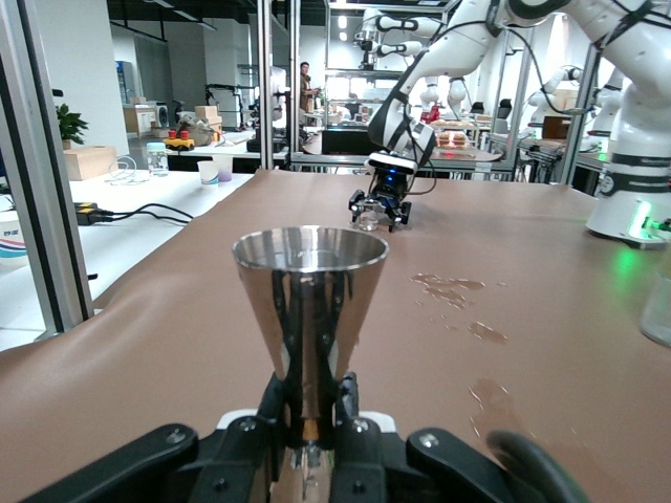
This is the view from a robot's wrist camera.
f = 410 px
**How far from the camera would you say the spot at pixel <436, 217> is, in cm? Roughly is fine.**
~106 centimeters

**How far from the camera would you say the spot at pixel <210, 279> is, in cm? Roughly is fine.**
~66 centimeters

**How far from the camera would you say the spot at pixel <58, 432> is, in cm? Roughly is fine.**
~35 centimeters

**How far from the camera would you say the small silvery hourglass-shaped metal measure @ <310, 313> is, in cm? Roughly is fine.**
~10 centimeters

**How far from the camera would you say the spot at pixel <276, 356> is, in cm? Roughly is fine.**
~11 centimeters

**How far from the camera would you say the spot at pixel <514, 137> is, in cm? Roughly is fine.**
~213 centimeters

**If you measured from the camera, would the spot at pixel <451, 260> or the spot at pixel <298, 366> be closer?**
the spot at pixel <298, 366>

